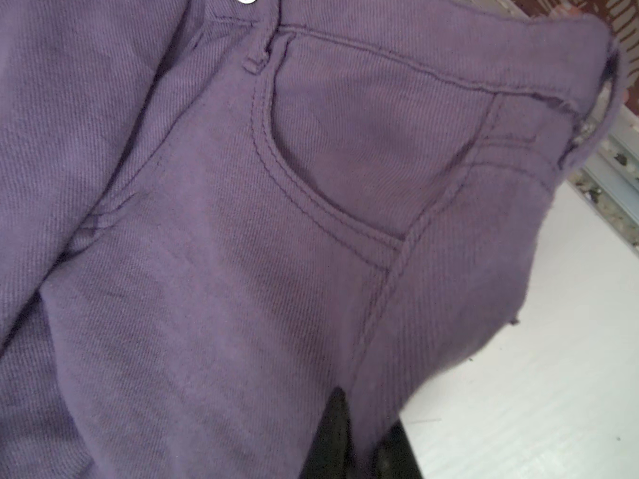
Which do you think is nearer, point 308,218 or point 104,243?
point 308,218

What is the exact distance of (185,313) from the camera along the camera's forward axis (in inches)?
5.58

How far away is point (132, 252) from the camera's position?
0.156 m

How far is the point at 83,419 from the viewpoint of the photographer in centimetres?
14.1

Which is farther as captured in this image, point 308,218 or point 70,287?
point 70,287

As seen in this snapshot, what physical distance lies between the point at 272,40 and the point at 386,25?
5.2cm

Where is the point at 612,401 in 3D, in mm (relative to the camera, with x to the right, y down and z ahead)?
(119, 62, 119)

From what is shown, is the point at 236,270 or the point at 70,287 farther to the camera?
the point at 70,287

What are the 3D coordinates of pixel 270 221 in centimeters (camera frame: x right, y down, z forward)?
(-1.9, -0.7, 13.4)

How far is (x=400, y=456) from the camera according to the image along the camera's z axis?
68mm

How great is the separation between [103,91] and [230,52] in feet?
0.191

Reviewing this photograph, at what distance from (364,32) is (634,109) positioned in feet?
0.534

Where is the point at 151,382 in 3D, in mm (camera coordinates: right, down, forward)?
(-66, 53, 141)

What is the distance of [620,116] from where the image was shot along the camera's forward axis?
0.161 metres

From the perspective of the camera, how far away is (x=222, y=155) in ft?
0.468

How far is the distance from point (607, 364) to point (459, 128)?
11.1 centimetres

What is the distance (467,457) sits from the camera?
5.27 inches

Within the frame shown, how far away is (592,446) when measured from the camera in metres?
0.120

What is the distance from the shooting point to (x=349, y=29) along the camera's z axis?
0.126 metres

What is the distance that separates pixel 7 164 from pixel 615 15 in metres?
0.276

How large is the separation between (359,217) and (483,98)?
6.2 centimetres
